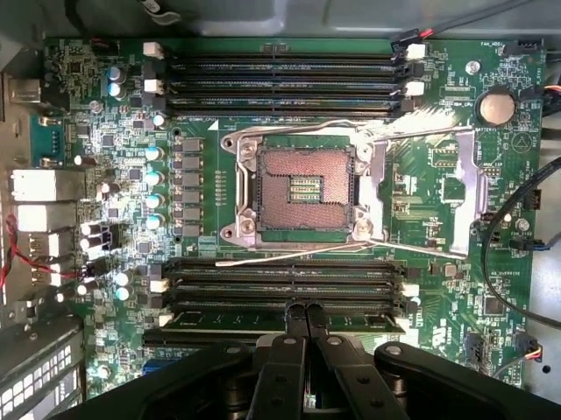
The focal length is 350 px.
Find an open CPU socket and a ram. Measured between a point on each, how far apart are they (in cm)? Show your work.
Open CPU socket: at (302, 188), depth ≈ 21.1 cm
Ram: at (262, 317), depth ≈ 21.2 cm
Difference in the image plane ≈ 8.3 cm
Depth difference = 21.2 - 21.1 = 0.1 cm
Distance = √(difference in the image plane² + depth difference²) = √(8.3² + 0.1²) = 8.3 cm
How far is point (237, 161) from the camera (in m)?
0.21
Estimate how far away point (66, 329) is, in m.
0.21
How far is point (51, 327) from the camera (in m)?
0.21
